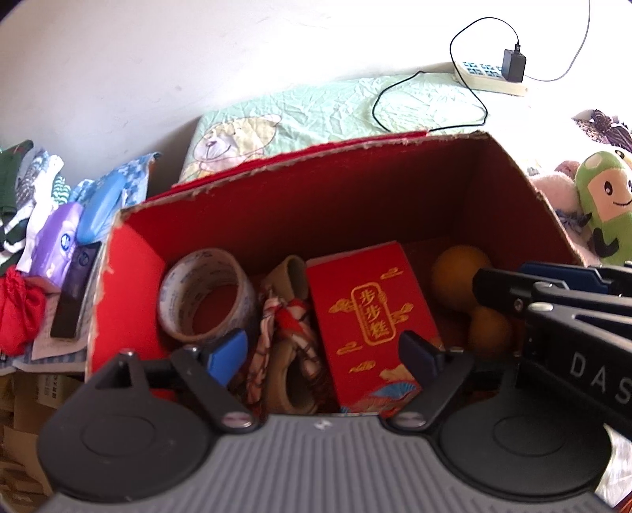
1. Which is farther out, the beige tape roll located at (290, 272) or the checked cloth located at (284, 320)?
beige tape roll
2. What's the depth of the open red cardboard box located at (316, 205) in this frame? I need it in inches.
8.3
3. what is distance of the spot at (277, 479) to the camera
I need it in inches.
1.5
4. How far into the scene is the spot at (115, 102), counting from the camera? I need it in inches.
16.3
